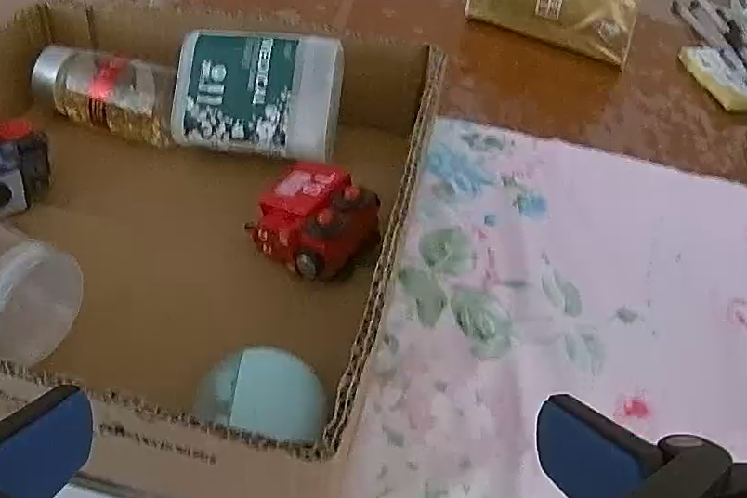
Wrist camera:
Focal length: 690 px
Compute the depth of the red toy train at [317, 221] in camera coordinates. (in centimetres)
29.7 cm.

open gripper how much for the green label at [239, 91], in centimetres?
5.4 cm wide.

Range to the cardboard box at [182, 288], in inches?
Estimated at 12.1 in.

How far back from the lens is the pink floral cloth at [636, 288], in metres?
The camera is 0.335 m from the pink floral cloth at [636, 288].

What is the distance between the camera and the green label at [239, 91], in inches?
I'd say 13.6 in.

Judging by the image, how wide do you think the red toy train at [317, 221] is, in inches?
Somewhere near 1.9 in.

